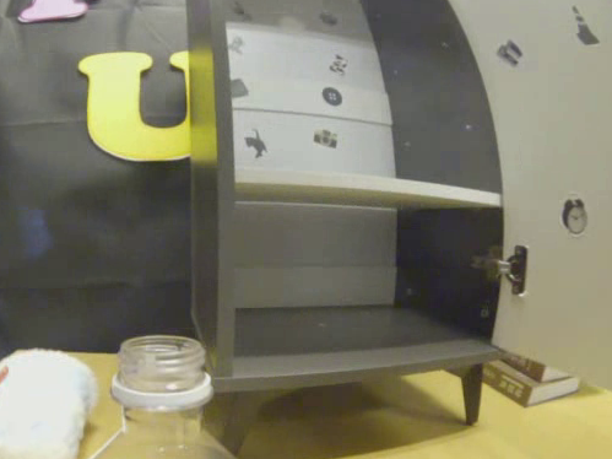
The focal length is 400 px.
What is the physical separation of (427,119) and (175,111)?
514 mm

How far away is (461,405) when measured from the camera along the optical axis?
55.8 cm

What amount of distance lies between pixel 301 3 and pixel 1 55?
2.325ft

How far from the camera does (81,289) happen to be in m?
0.686

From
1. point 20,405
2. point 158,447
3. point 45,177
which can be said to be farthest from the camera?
point 45,177

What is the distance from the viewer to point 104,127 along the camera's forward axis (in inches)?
28.52

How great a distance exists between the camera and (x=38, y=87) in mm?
682

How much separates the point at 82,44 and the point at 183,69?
0.262 metres

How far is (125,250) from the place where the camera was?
0.722 meters

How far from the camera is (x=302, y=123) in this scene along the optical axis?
692mm

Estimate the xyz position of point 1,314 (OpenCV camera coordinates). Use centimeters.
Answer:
(-62.0, 19.1, 61.0)

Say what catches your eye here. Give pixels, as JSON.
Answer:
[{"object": "open cabinet", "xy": [339, 205]}, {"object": "books", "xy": [529, 382]}]

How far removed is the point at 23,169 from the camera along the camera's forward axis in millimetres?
646

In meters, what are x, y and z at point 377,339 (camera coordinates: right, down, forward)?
(0.099, 0.153, 0.485)

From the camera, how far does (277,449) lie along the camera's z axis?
0.415 meters

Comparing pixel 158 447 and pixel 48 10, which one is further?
pixel 48 10

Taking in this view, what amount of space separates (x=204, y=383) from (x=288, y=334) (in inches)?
15.36

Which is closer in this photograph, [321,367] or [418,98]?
[321,367]
